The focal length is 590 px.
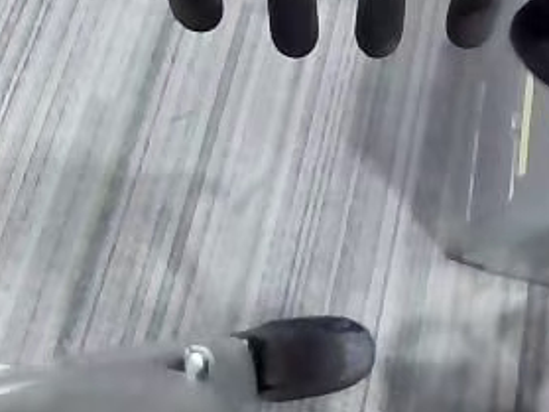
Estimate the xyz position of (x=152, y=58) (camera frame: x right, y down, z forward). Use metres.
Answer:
(-0.118, -0.147, 0.613)

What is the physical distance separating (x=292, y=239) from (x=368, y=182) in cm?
9.2

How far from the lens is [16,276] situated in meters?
0.584

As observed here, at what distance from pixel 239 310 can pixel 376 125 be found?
0.218 metres

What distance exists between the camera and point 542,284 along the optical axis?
559mm

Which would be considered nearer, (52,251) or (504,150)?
(504,150)

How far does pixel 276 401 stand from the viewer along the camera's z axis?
1.776 feet

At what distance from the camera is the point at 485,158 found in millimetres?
493

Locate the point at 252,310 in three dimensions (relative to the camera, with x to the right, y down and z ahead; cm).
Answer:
(-1.6, 9.3, 57.1)

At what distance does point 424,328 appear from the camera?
560 mm

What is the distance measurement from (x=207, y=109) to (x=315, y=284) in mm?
200

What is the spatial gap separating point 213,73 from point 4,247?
0.772ft

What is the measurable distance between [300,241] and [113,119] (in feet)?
0.697

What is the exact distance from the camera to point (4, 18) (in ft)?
2.047

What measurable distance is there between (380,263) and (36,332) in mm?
299

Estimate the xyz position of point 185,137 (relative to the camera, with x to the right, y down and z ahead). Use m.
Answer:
(-0.083, -0.068, 0.599)

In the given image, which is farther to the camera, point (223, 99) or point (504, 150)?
point (223, 99)

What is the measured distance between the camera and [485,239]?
19.61 inches

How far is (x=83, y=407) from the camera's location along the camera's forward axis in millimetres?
224

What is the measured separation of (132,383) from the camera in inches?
10.50

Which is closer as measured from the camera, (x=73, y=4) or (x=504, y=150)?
(x=504, y=150)
